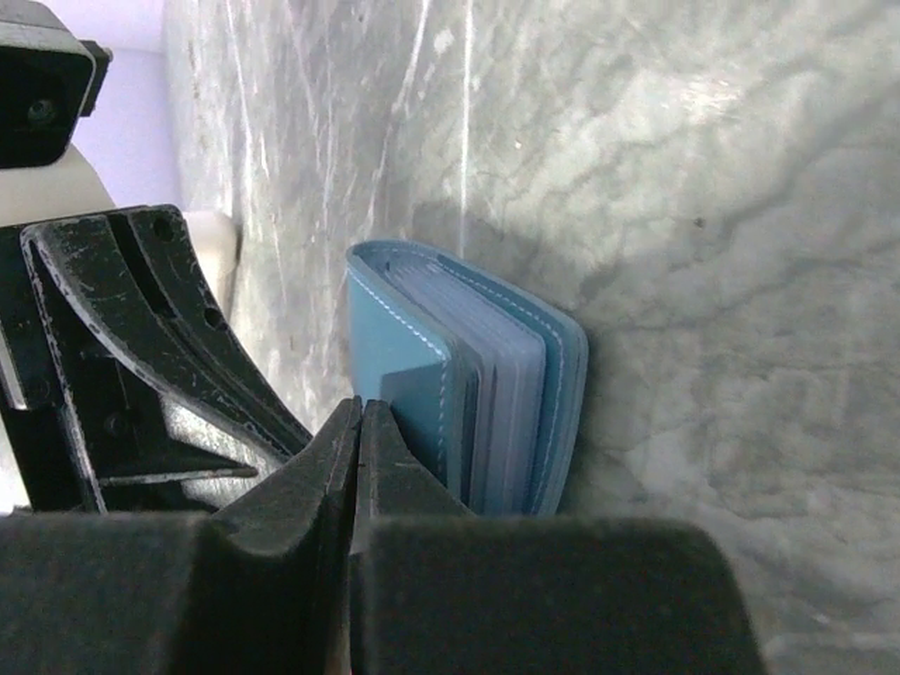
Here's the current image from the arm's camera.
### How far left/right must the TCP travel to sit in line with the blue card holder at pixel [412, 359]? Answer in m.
Right by 0.011 metres.

